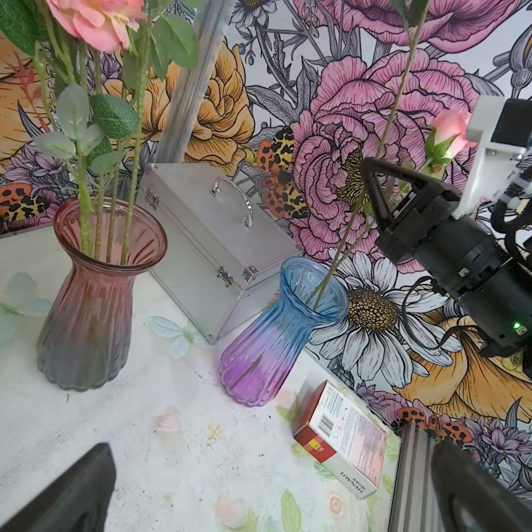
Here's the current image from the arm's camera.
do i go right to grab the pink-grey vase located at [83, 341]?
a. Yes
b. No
b
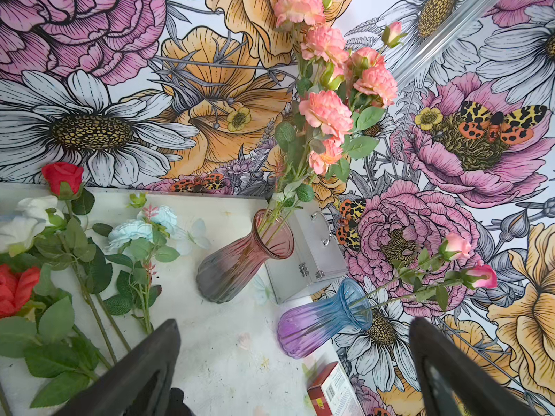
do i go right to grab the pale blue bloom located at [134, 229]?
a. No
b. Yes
a
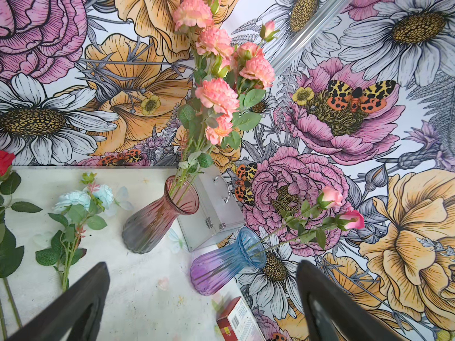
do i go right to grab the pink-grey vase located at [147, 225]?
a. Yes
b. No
b
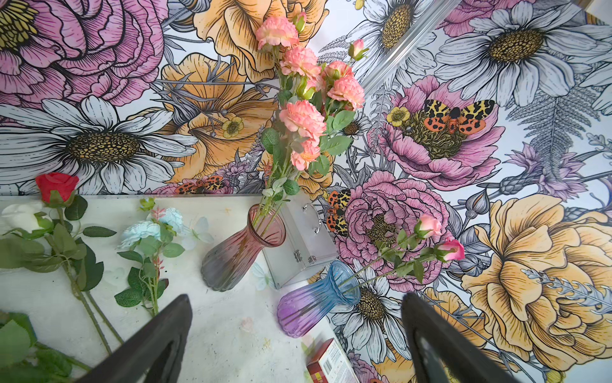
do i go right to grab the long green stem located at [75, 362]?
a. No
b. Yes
a
